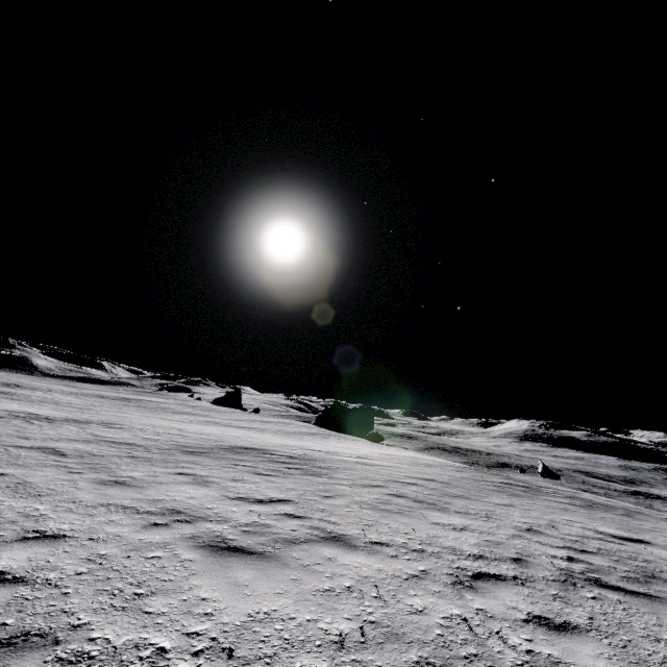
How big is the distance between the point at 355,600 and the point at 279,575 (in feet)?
3.12

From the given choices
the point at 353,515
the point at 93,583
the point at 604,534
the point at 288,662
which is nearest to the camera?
the point at 288,662

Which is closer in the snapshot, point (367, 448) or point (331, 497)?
point (331, 497)

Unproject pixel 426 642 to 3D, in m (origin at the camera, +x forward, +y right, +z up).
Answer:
(3.09, 0.86, -2.86)

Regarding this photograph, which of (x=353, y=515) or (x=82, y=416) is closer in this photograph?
(x=353, y=515)

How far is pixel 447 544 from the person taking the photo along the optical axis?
19.1ft

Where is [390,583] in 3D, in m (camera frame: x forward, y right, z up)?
(4.15, 0.71, -3.10)

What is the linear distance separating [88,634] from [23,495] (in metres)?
4.51

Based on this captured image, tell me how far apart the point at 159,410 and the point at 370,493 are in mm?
46771

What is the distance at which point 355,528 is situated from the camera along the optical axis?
237 inches

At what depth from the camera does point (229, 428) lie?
1219 inches

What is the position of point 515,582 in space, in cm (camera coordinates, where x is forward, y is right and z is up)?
(467, 255, -348)

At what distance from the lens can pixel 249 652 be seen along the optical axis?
105 inches

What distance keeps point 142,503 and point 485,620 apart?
5580 millimetres

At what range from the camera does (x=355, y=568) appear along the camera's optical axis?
4438mm

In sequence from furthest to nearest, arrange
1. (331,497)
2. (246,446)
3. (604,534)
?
1. (246,446)
2. (604,534)
3. (331,497)

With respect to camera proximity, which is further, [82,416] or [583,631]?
[82,416]

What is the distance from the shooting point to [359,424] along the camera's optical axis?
6462 centimetres

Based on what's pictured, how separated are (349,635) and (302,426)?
1980 inches

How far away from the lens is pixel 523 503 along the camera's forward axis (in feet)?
38.0

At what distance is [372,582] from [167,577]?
2.38 meters

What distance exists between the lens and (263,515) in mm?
6125

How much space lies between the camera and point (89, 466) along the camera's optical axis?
847 centimetres
